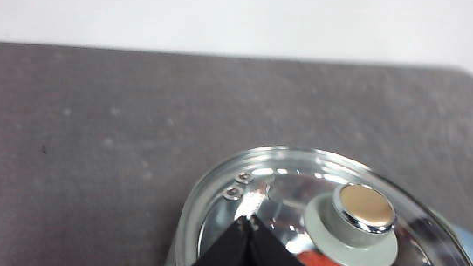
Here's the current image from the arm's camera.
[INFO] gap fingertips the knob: 0.147 metres
